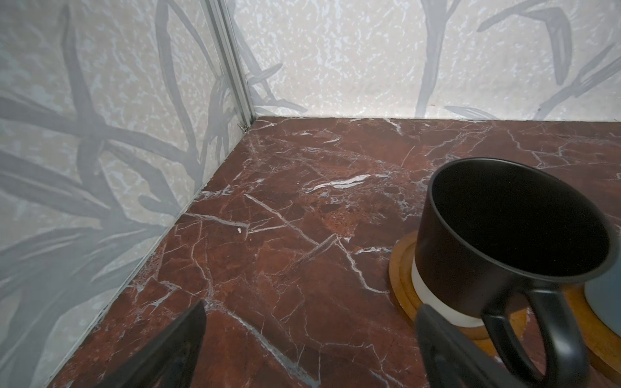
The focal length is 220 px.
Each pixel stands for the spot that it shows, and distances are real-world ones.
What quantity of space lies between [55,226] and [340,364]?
1.050 feet

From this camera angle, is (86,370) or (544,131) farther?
(544,131)

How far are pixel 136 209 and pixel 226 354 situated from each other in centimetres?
24.4

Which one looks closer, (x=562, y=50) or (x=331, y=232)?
(x=331, y=232)

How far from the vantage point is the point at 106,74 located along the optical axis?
10.56 inches

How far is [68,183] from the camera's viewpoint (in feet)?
0.796

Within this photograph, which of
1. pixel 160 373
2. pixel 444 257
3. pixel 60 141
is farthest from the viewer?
pixel 60 141

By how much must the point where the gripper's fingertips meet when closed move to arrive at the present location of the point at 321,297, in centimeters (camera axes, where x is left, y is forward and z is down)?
(-1.2, 12.1, 4.5)

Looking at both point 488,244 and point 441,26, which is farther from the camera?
point 441,26

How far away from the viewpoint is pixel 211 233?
28.4 cm

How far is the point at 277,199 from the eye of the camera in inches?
12.31

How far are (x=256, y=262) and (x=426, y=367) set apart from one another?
0.196 m

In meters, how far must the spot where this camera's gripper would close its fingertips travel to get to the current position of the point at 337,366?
0.118

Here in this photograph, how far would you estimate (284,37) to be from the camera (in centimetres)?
42.5

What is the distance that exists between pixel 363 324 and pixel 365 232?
0.094m

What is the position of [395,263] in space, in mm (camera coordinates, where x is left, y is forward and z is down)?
(-86, 218, 66)

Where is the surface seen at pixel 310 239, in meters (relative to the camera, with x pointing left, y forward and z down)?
(-0.002, 0.262, 0.052)

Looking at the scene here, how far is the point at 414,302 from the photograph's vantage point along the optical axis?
19.3 centimetres

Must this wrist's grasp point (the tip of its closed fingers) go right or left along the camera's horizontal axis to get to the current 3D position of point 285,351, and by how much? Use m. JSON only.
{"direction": "left", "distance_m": 0.020}

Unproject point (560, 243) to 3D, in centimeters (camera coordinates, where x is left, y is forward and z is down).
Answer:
(-15.7, 13.6, 3.0)

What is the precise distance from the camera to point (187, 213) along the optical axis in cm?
31.5

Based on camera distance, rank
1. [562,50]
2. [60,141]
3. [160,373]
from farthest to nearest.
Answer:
[562,50]
[60,141]
[160,373]

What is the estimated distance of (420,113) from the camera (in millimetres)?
453

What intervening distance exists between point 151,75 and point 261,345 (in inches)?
14.50

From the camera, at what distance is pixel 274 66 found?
0.463m

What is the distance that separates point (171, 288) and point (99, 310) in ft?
0.429

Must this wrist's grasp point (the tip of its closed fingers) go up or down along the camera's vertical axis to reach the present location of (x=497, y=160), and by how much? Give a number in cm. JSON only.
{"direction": "up", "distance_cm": 7.3}
